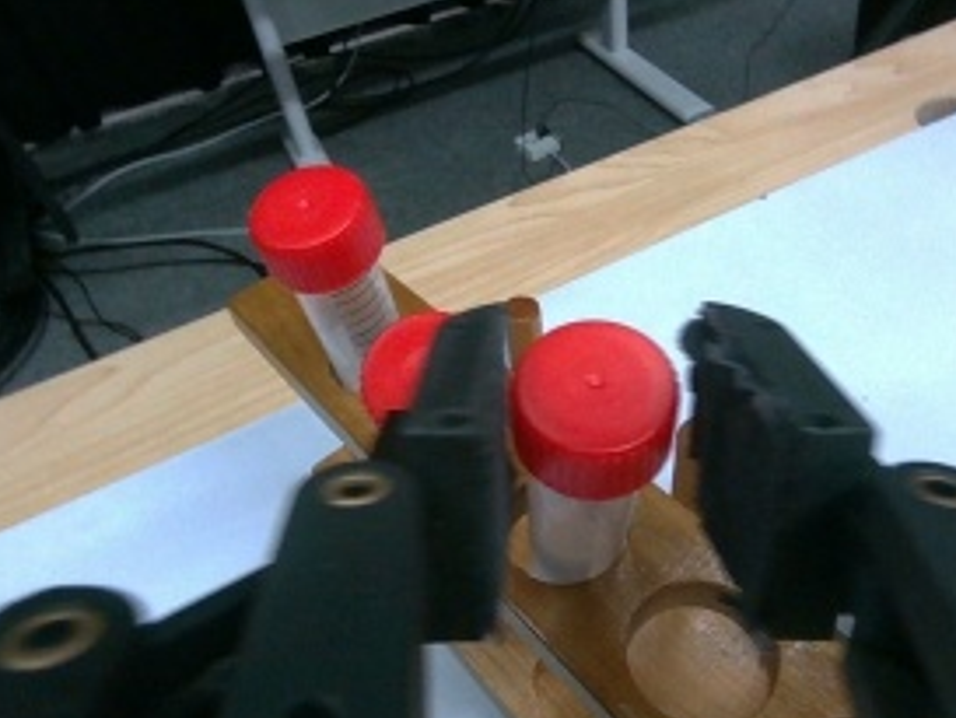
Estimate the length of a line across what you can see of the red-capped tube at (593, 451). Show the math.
Actual size ≈ 1.7 cm
Endpoints: (516, 451), (670, 451)
Size in pixels = 670 − 516 = 154 px
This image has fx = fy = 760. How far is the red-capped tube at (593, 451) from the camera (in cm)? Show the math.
Depth = focal length × actual size ÷ size in pixels = 760 × 1.7 ÷ 154 = 8.4 cm
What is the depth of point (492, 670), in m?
0.185
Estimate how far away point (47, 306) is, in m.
1.367
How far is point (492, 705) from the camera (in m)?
0.194
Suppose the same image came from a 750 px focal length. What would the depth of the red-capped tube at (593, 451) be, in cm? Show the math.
Depth = focal length × actual size ÷ size in pixels = 750 × 1.7 ÷ 154 = 8.3 cm
